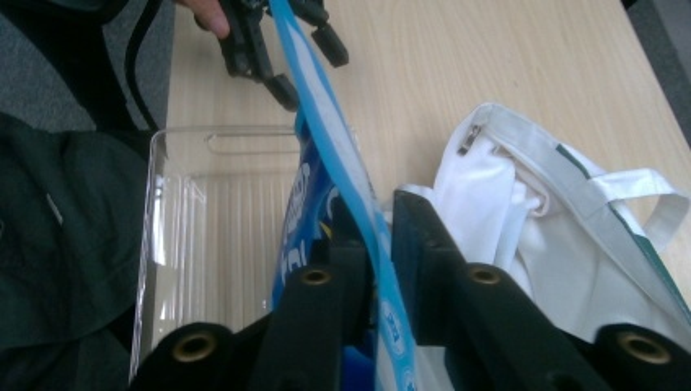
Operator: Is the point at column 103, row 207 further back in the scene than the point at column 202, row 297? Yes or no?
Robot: yes
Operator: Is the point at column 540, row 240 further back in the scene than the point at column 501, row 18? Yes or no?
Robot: no
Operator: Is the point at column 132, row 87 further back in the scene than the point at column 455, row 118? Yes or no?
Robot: yes
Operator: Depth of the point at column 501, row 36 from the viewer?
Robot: 44.4 centimetres
